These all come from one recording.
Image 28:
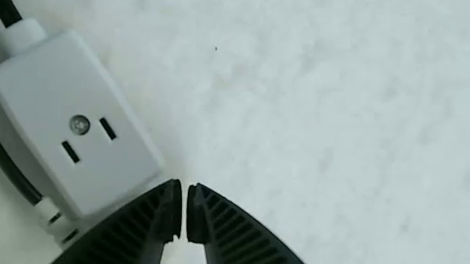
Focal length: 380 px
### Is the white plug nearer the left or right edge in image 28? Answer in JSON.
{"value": "left"}

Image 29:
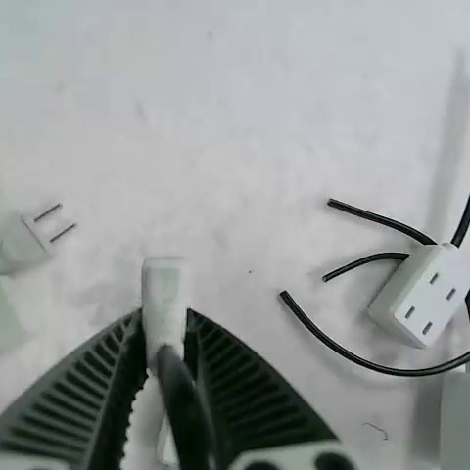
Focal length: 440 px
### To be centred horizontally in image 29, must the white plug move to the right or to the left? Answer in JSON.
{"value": "left"}

